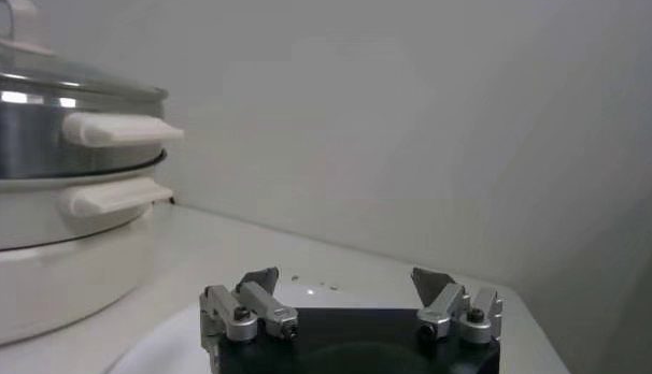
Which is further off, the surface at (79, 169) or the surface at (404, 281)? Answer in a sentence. Of the surface at (79, 169) and the surface at (404, 281), the more remote from the camera is the surface at (404, 281).
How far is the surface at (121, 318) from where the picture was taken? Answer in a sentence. In camera coordinates, the surface at (121, 318) has a depth of 0.348 m.
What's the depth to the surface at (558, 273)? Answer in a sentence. From the viewpoint of this photo, the surface at (558, 273) is 0.574 m away.
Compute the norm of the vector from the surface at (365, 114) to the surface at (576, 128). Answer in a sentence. Taking depth into account, the surface at (365, 114) and the surface at (576, 128) are 0.317 m apart.
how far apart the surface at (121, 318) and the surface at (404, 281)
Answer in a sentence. The actual distance between the surface at (121, 318) and the surface at (404, 281) is close to 0.374 m.
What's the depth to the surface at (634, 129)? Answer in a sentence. The distance from the camera to the surface at (634, 129) is 0.511 m.
